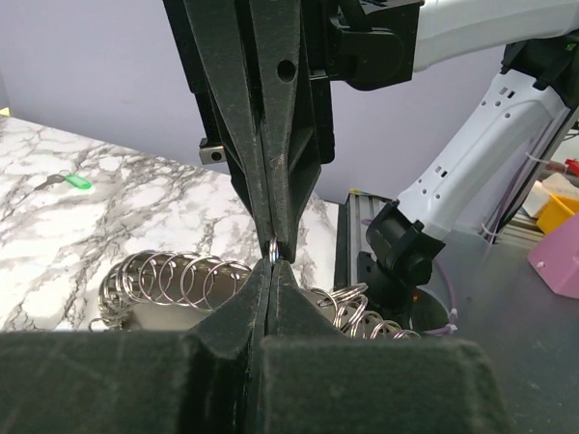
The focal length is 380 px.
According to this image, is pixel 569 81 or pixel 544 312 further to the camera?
pixel 544 312

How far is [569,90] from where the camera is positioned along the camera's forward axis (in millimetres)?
365

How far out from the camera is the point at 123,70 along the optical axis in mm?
719

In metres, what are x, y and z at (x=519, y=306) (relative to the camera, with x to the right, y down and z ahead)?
(0.379, 0.147, 0.613)

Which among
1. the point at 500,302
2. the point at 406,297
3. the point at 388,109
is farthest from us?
the point at 388,109

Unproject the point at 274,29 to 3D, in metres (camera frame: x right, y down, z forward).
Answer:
(-0.006, -0.079, 0.160)

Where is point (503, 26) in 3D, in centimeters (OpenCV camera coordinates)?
(17.8, -15.8, 31.3)

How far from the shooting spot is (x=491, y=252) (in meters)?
0.74

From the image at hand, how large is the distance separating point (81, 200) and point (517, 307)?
0.72m

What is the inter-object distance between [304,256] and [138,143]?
449mm

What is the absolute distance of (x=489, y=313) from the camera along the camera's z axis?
0.58 m

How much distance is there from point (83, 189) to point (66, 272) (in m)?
0.19

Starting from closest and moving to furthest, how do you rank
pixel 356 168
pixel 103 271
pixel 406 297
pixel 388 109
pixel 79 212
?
pixel 103 271 < pixel 406 297 < pixel 79 212 < pixel 388 109 < pixel 356 168

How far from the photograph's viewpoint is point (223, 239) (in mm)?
587

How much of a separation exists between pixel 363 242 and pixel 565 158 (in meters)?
0.98

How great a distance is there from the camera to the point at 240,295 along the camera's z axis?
10.4 cm

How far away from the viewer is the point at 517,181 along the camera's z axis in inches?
28.12

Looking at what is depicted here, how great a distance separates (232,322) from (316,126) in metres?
0.14

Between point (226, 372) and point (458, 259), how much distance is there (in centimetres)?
71.9

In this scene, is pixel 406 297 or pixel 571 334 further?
pixel 571 334

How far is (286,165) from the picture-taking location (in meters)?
0.16

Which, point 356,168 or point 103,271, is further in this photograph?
point 356,168

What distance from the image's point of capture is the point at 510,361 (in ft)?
1.67
